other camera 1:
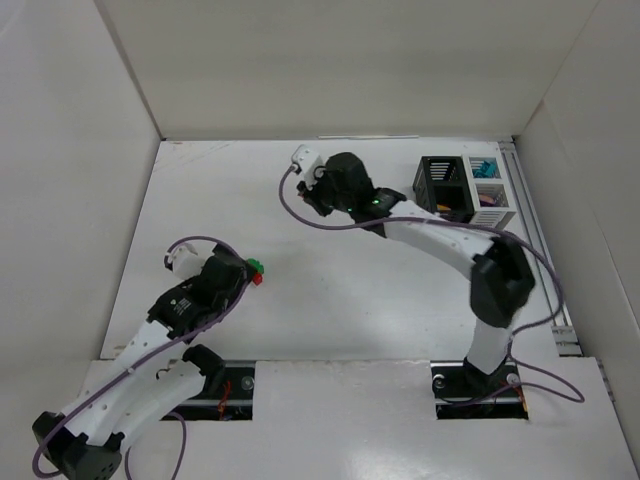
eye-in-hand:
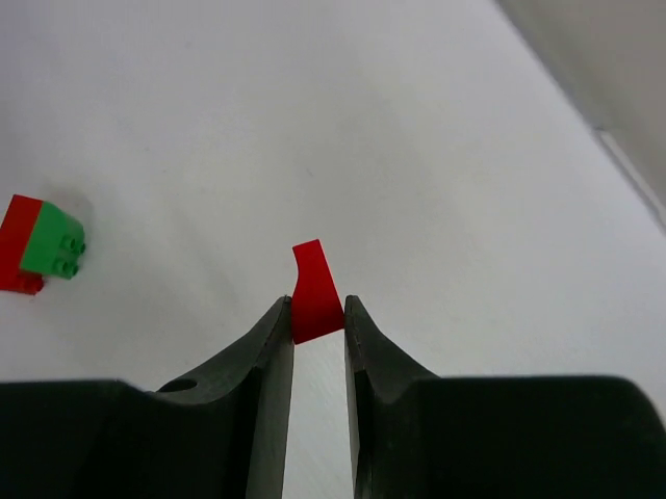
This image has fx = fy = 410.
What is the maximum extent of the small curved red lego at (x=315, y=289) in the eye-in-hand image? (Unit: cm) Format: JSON {"estimate_cm": 3.4}
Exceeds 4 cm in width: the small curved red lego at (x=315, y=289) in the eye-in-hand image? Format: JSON {"estimate": false}
